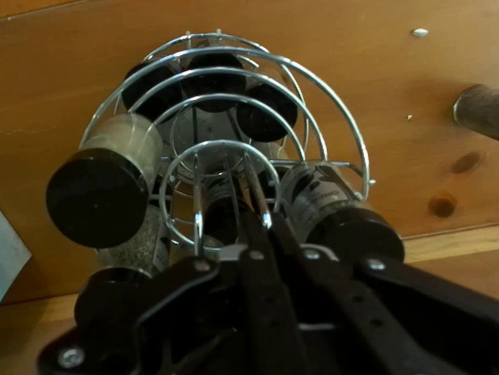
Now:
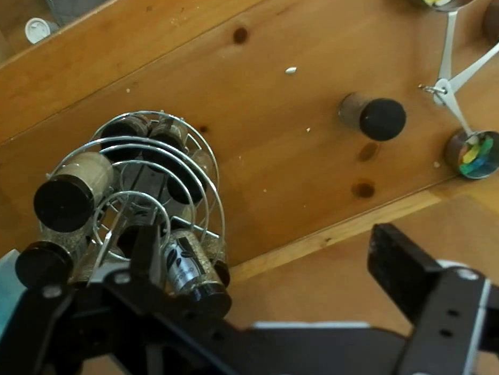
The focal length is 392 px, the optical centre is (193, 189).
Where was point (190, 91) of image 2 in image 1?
[282, 21]
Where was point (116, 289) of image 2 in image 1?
on the gripper
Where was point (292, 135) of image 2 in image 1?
[388, 118]
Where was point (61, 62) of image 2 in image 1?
out of view
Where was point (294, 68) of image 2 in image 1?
[425, 30]
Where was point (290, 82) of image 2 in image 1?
[412, 48]
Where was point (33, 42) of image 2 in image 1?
out of view
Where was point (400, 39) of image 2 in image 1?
out of view
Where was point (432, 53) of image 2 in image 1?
out of view
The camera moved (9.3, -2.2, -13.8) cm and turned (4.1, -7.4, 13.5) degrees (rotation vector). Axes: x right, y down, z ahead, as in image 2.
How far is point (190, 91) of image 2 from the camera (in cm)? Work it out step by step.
Same point in image 1: (282, 21)
Lens distortion: small
Without the rotation = (282, 21) rotated by (-4.1, 7.4, -13.5) degrees = (294, 27)
Disparity in x = 294 - 190 = 104 px
Pixels from centre = 294 - 193 = 101 px
Depth = (focal length * move right - pixels from centre * move ahead) / disparity = (392 * 9.3 - 101 * (-13.8)) / 104 = (3645.6 - (-1393.8)) / 104 = 5039.4 / 104 = 48.5 cm
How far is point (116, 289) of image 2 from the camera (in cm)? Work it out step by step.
Same point in image 1: it moves with the camera, so can't triangulate
Depth by eye ~ 10.8 cm
